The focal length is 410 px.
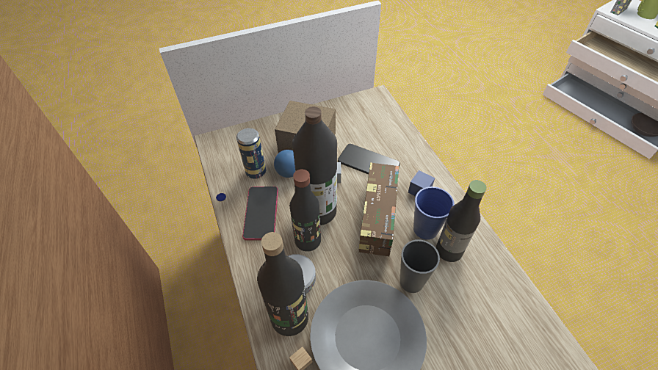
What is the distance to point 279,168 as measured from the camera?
3.292 feet

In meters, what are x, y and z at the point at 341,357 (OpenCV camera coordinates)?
(0.023, 0.324, 0.773)

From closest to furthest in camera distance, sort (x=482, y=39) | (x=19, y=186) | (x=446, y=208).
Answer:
(x=19, y=186) < (x=446, y=208) < (x=482, y=39)

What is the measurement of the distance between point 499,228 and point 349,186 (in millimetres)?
917

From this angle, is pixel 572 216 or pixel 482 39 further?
pixel 482 39

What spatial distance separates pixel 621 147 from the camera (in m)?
1.93

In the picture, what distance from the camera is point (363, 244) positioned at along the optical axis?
884 mm

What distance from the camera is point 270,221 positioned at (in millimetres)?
957

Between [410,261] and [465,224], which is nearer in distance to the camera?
[465,224]

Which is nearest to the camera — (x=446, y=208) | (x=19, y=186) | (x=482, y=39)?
(x=19, y=186)

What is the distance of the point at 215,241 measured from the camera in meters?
1.64

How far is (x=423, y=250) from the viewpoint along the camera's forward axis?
0.82 m

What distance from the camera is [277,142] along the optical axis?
1.06 metres

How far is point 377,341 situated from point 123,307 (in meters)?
0.68

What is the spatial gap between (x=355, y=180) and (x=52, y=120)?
1.83m

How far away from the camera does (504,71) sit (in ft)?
7.52

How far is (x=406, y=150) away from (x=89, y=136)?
5.459 ft

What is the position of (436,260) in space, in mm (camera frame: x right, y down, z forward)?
(206, 144, 785)

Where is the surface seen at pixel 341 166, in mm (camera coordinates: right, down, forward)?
(33, -49, 1069)

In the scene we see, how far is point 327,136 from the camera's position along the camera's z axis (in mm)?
772

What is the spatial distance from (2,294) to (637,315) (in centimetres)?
179.4

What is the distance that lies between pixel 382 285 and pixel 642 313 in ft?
3.88
